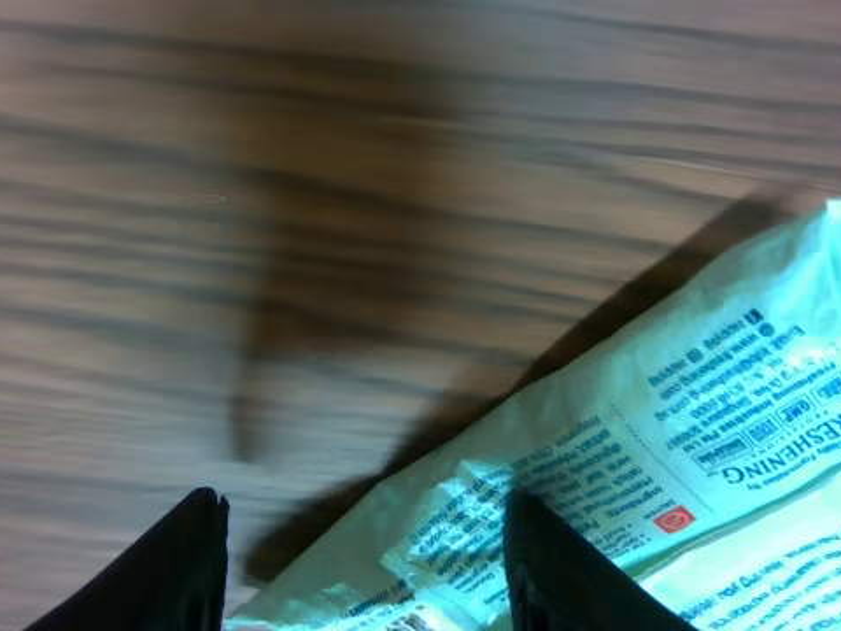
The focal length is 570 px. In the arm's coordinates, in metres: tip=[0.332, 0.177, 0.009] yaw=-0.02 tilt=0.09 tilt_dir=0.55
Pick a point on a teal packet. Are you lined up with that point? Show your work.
Teal packet: pixel (766, 384)
Spot straight below the gripper: (375, 465)
Error right in the image ≈ 0.061 m
Error up in the image ≈ 0.025 m
Image right, in the arm's axes = (cos(yaw), sin(yaw)) = (cos(-0.02), sin(-0.02)) = (1.000, -0.020)
Image up, in the arm's axes = (-sin(yaw), cos(yaw)) = (0.020, 1.000)
Move = error right × image right + error up × image up = 0.061 × (1.000, -0.020) + 0.025 × (0.020, 1.000) = (0.061, 0.024) m
Goal = tip + move = (0.332, 0.177) + (0.061, 0.024) = (0.393, 0.201) m
Length of the move = √(0.061² + 0.024²) = 0.066 m
Lined up (within 0.02 m)? 0.066 ≥ 0.02, so no
